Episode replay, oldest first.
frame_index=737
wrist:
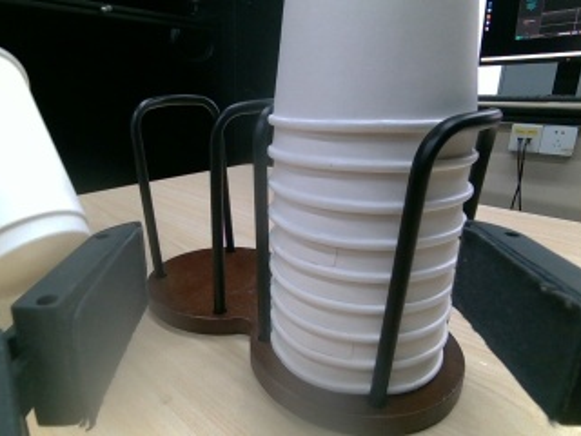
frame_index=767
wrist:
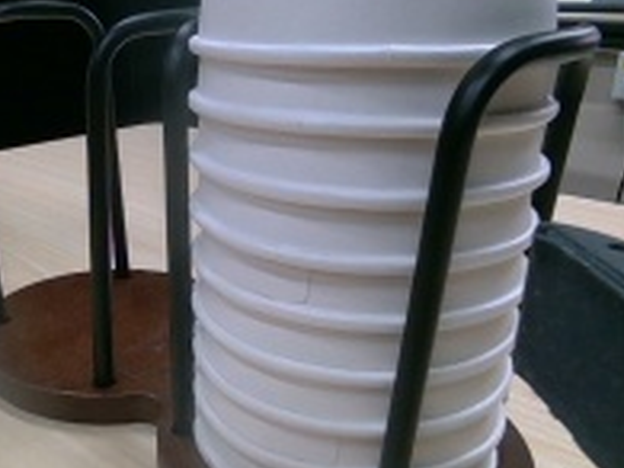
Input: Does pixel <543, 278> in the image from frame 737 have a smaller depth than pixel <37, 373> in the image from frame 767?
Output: Yes
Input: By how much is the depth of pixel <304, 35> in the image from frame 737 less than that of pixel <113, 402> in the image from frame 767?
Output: 7.9 cm
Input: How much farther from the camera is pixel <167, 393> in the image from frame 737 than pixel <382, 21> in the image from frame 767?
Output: 4.6 cm
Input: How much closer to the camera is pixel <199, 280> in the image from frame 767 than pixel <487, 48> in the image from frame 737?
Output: 142.7 cm
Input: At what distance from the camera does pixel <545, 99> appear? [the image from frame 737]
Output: About 131.3 cm
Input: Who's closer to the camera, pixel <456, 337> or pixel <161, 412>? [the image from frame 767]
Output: Pixel <456, 337>
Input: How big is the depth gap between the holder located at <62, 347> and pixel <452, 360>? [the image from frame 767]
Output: About 7.8 cm
